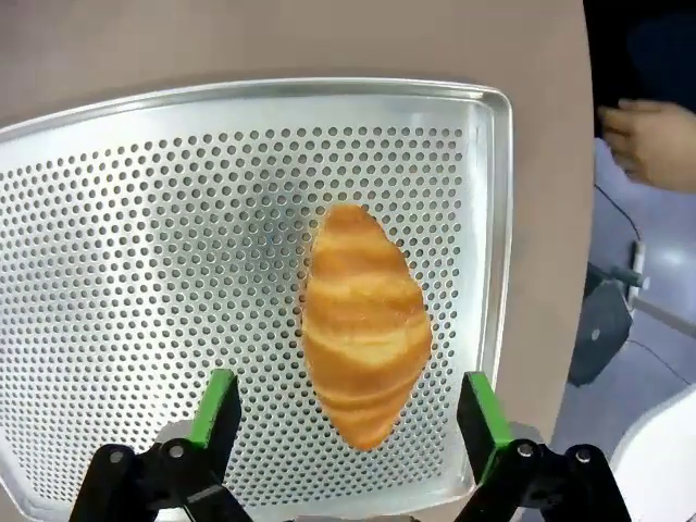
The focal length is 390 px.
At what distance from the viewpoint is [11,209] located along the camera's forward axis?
171 millimetres

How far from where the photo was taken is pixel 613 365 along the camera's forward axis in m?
1.515

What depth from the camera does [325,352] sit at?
185mm

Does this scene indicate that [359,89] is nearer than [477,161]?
Yes

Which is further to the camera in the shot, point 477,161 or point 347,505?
point 347,505

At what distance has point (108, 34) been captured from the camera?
6.27 inches

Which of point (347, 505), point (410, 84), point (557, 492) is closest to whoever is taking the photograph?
point (557, 492)

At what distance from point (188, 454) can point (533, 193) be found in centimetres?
23.6

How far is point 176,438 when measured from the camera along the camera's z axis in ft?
0.304

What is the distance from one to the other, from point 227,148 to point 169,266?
71mm

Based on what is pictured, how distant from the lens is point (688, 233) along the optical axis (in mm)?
1458

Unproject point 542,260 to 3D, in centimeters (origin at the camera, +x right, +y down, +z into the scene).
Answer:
(13.2, -0.6, 24.7)

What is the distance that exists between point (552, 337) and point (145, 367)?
282mm

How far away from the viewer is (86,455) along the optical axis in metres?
0.217

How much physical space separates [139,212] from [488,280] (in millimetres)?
209

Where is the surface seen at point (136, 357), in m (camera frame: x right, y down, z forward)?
(-0.127, 0.053, 0.208)

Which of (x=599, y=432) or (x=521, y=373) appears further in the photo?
(x=599, y=432)

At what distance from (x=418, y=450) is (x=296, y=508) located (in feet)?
0.339

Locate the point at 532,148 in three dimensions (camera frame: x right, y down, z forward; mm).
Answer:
(117, -77, 224)

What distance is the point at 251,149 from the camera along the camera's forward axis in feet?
0.630

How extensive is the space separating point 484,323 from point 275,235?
0.144m

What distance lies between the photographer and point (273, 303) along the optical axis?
218 millimetres

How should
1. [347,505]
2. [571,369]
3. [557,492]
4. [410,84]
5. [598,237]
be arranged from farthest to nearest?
1. [598,237]
2. [571,369]
3. [347,505]
4. [410,84]
5. [557,492]
